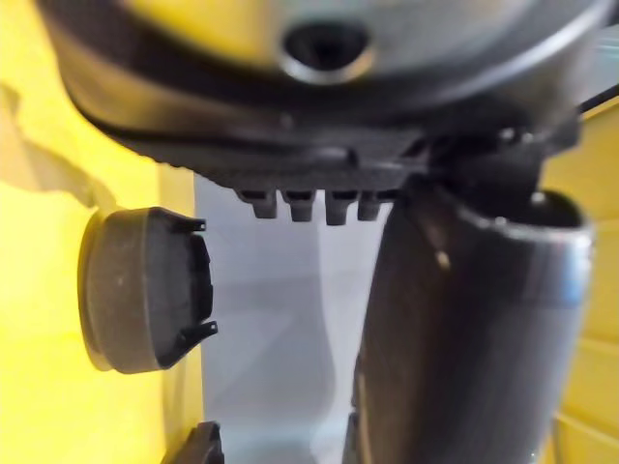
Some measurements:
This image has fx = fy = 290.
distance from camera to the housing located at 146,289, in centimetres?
22.3 cm
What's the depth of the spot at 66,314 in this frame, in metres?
0.187 m
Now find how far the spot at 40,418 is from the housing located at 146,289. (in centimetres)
9.3 cm
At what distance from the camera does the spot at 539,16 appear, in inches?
1.5 in
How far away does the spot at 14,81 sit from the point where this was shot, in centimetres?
14.6 cm
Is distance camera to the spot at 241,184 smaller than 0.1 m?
Yes
